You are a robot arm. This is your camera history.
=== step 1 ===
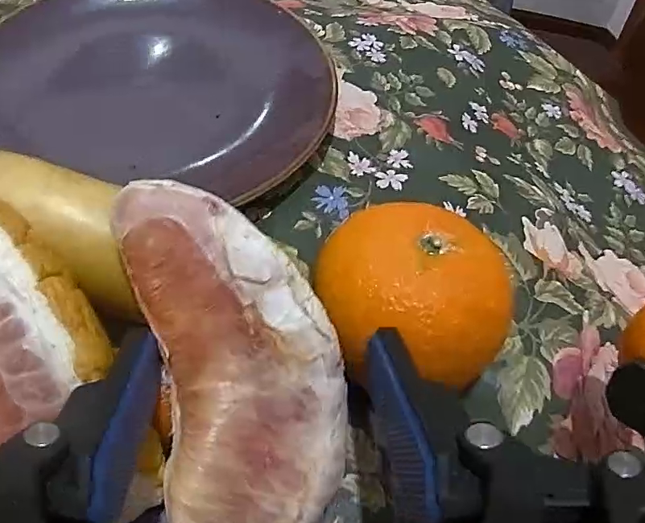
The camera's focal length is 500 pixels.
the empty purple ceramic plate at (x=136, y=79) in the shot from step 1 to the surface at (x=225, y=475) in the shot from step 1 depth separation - 118 mm
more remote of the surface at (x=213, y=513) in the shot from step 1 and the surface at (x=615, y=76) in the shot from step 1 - the surface at (x=615, y=76) in the shot from step 1
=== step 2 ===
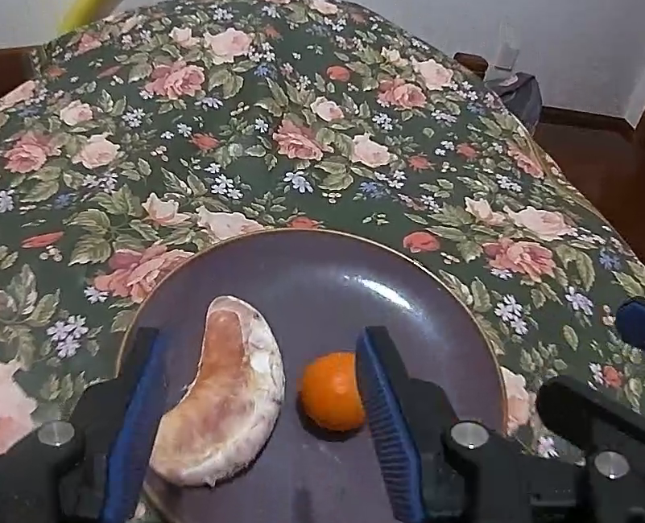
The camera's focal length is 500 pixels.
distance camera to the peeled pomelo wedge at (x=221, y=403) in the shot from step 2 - 213 mm
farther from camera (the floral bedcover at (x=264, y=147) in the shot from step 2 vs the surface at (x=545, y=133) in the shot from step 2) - the surface at (x=545, y=133) in the shot from step 2
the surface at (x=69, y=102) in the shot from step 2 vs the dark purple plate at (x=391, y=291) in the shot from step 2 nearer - the dark purple plate at (x=391, y=291) in the shot from step 2
